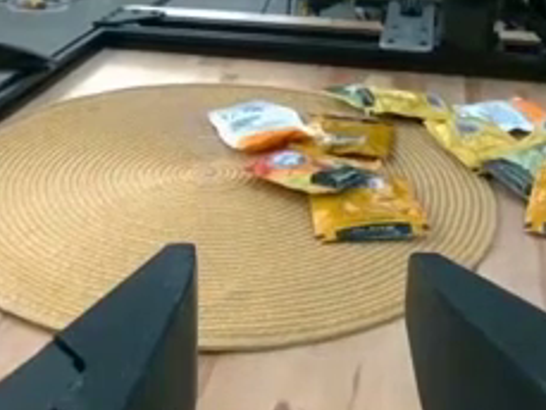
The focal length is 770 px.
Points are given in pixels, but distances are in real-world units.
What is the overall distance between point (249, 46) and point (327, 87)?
96 mm

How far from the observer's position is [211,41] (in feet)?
2.297

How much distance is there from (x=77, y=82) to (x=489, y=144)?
335 mm

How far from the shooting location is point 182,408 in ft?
0.298

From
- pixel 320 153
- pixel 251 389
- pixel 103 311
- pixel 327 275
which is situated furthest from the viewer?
pixel 320 153

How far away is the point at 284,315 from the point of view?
0.375 m

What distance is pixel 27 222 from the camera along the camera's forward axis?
43.7cm

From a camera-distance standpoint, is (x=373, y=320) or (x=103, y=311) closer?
(x=103, y=311)

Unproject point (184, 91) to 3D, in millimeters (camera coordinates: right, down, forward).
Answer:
(-71, -90, 609)

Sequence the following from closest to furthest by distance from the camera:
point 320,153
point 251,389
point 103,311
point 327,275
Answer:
point 103,311, point 251,389, point 327,275, point 320,153

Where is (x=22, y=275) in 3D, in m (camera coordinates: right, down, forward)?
(-0.129, 0.036, 0.395)

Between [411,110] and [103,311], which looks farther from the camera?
[411,110]

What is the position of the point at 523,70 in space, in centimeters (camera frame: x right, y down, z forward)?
(21.6, -11.7, 66.8)

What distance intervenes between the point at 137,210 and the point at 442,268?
0.367 m

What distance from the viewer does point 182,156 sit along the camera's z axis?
514mm

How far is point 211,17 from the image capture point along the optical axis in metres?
0.741

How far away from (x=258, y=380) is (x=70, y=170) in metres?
0.221

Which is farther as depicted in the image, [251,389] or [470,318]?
[251,389]

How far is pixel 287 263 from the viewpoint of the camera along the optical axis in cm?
41.3

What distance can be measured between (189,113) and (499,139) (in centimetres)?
22.3

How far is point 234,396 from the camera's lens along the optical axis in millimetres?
329

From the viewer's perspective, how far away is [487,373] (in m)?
0.082
